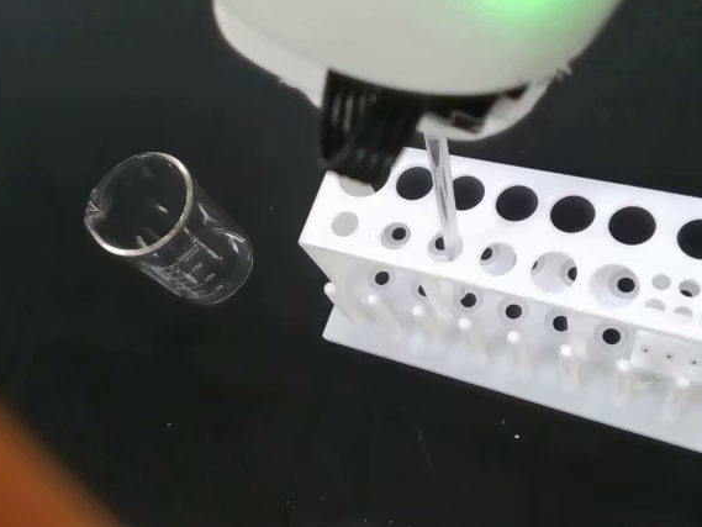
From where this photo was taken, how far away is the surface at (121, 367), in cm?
Maybe 52.9 cm.
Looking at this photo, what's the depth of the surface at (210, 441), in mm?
It's 488 mm away.
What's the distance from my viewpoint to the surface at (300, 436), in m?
That's 0.472 m.
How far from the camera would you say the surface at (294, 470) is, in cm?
It's about 46.5 cm away.
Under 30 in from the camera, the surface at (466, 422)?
Yes
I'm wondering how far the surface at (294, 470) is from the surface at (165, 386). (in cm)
About 11.1 cm.
